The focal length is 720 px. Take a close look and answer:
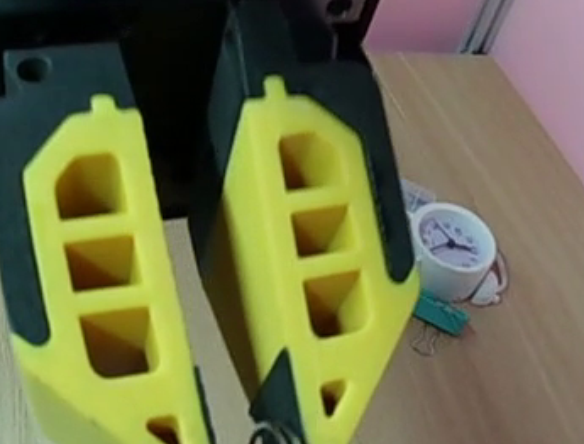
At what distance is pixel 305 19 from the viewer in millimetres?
130

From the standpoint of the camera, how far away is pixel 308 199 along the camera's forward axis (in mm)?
117

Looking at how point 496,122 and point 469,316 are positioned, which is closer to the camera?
point 469,316

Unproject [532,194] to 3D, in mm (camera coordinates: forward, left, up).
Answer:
(791, -277, 31)

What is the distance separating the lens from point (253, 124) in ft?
0.384

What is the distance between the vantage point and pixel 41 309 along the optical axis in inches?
3.90

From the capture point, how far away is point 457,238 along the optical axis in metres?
0.662

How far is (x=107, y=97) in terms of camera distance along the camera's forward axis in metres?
0.113

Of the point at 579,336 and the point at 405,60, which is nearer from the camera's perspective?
the point at 579,336

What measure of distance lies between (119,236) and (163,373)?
0.84 inches

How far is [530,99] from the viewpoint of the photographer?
927 millimetres

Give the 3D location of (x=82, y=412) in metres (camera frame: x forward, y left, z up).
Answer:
(0.097, 0.030, -0.028)

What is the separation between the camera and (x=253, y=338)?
119 mm

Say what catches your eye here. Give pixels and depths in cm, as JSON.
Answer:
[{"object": "white clock-face charm", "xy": [452, 241], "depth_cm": 66.0}]

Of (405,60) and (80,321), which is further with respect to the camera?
(405,60)

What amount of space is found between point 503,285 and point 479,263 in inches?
2.34

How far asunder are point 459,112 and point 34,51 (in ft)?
2.616

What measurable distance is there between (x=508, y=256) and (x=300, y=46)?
2.068ft
